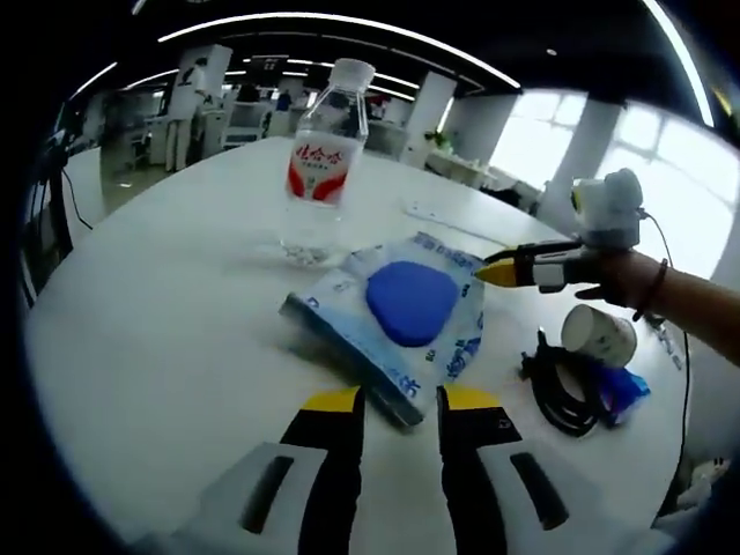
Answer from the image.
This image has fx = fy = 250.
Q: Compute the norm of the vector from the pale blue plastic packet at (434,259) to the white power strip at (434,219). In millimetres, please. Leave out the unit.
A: 188
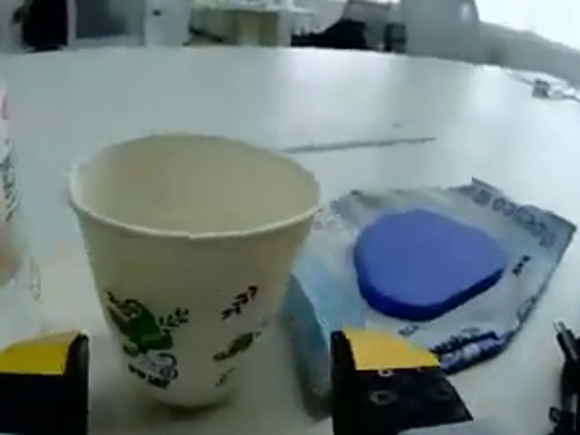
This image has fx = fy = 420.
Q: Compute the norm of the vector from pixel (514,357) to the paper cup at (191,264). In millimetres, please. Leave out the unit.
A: 169
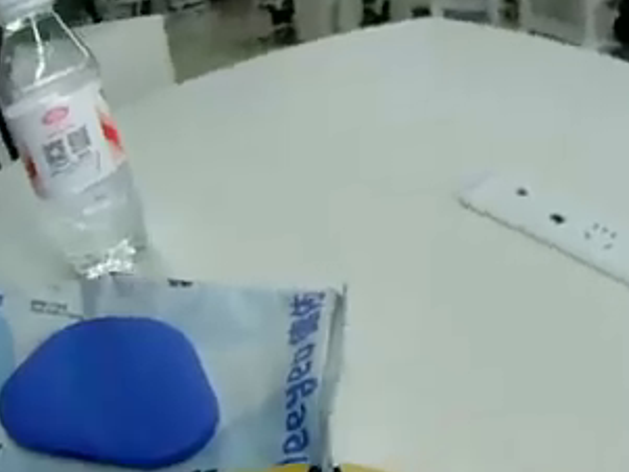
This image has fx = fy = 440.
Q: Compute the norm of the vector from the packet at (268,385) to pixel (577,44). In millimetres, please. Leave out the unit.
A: 2235
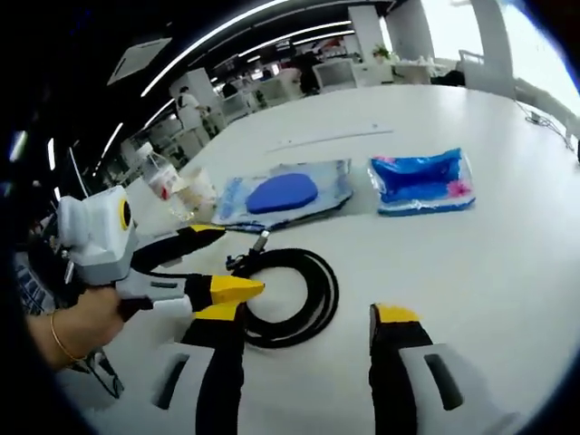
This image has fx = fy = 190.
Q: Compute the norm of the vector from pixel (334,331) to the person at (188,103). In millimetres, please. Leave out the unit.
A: 3631
